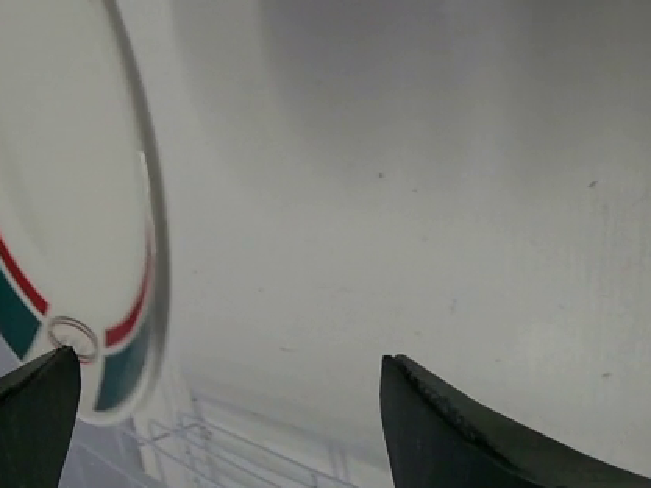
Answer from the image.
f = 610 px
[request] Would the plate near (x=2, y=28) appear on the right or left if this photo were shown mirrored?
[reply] right
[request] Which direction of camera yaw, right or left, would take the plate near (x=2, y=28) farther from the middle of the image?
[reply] right
